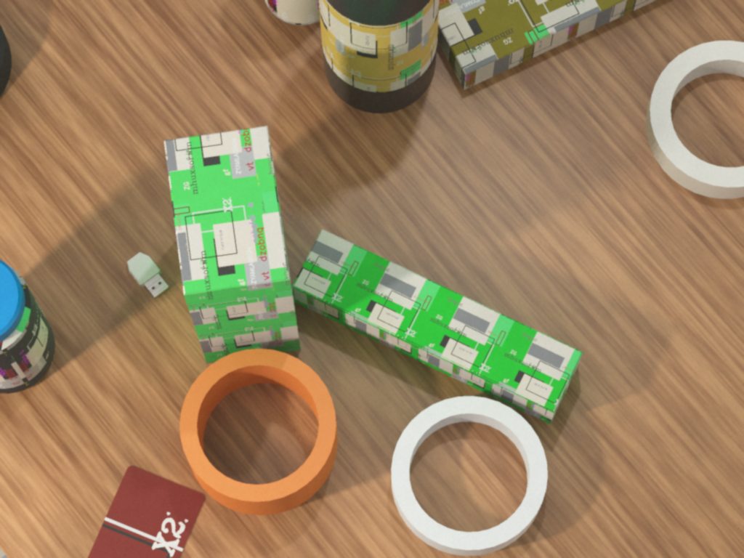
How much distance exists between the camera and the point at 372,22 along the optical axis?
1309 mm

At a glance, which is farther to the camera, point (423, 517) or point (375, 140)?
point (375, 140)

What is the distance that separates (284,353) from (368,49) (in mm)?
198

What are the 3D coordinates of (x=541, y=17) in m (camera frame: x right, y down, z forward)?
(0.113, -0.174, 1.445)

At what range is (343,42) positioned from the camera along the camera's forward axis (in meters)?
1.358

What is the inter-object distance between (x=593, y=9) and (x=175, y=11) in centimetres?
28.4

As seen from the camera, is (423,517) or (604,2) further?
(604,2)

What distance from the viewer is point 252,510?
1367 millimetres

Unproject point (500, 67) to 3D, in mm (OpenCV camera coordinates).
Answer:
(86, -142, 1455)

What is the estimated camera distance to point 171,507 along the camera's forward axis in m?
1.383

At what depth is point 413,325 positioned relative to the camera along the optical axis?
1.377m

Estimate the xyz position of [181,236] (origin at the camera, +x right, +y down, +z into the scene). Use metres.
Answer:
(-0.111, -0.025, 1.262)

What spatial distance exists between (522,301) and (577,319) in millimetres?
38

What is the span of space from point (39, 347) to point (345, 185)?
0.233 meters

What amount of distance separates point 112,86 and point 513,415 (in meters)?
0.354

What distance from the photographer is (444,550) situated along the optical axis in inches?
53.92

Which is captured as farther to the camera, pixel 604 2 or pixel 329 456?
pixel 604 2

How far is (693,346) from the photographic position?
1.411 metres

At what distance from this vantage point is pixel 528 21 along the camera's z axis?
56.88 inches

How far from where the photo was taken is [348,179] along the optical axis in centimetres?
144.5

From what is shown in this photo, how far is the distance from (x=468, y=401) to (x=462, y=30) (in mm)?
252
